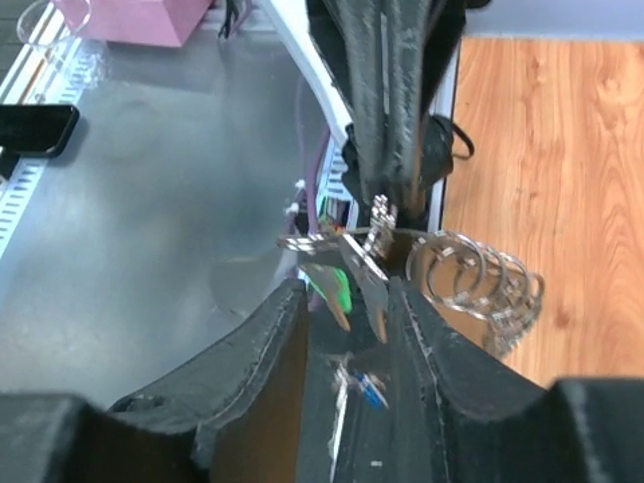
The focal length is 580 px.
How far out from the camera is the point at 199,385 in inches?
3.23

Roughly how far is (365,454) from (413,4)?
42.3 centimetres

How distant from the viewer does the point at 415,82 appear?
5.19 inches

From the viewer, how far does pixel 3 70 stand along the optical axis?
207.9 centimetres

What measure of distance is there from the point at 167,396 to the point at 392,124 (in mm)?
83

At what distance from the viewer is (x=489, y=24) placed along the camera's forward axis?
28.10 inches

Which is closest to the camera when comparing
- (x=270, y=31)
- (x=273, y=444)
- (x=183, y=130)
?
(x=273, y=444)

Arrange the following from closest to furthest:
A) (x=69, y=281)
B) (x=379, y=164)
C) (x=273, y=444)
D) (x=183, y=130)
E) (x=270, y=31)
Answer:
1. (x=273, y=444)
2. (x=379, y=164)
3. (x=69, y=281)
4. (x=183, y=130)
5. (x=270, y=31)

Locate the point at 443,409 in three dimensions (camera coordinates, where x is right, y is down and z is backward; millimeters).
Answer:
(15, 20, -69)

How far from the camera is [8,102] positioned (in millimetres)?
757

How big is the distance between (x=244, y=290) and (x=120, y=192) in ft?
0.666

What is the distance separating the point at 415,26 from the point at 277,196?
49.4cm

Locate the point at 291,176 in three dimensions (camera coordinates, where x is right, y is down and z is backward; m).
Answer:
(-0.032, -0.071, -0.627)

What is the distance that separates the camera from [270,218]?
23.92 inches

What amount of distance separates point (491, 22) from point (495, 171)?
9.54 inches

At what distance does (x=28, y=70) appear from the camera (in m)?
0.781

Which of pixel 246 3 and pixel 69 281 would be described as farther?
pixel 246 3

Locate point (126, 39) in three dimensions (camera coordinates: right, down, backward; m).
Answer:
(-0.252, -0.262, -0.749)

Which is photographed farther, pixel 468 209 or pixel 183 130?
pixel 183 130

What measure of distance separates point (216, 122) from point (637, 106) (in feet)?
1.541

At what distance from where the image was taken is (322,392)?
0.510m

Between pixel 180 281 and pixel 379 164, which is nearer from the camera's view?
pixel 379 164

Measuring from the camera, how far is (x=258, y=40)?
735 millimetres
